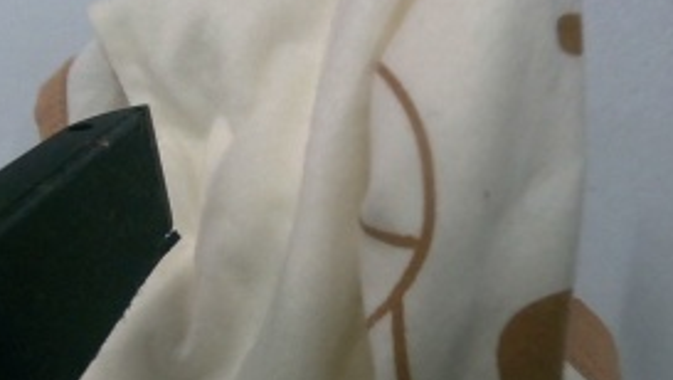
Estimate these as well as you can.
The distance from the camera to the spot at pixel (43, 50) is 0.17 m.
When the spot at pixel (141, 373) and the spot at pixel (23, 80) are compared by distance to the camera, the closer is the spot at pixel (141, 373).
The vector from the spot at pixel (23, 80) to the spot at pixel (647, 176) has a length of 0.18 m.
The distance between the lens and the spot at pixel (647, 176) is 0.15 m.
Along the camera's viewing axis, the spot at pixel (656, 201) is 0.14 m out.
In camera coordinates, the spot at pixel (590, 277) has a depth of 0.14 m.
